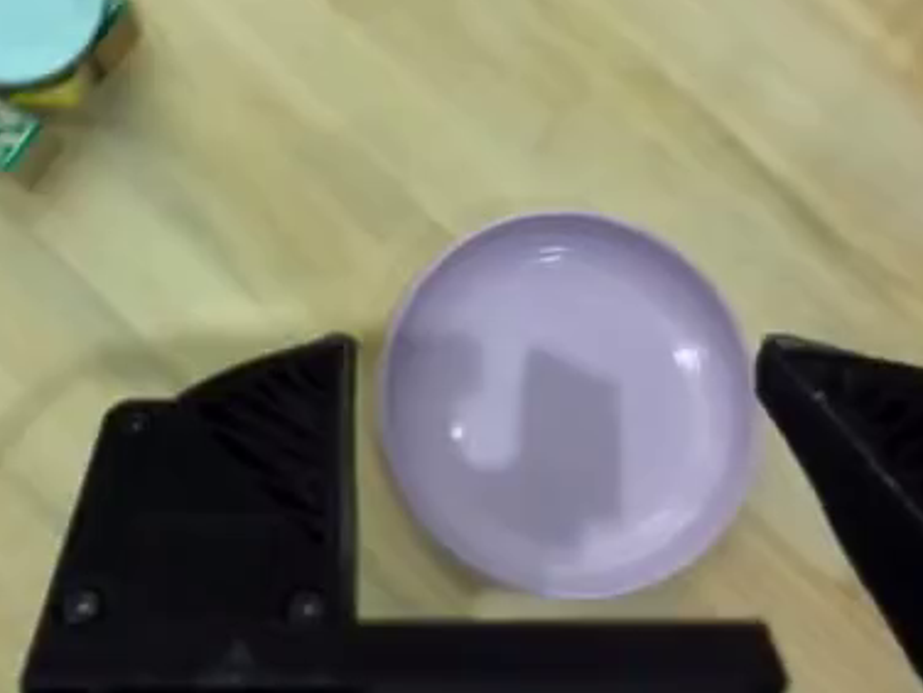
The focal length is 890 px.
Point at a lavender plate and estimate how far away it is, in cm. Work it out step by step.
Position in the image: (568, 406)
Opposite edges: (568, 215), (568, 595)
Size in the image = 595 - 215 = 380 px
Actual size ≈ 17.6 cm
Depth = focal length × actual size / size in the image = 890 × 17.6 / 380 = 41.2 cm
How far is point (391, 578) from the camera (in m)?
0.413
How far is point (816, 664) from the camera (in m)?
0.420
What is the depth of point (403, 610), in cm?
41.3
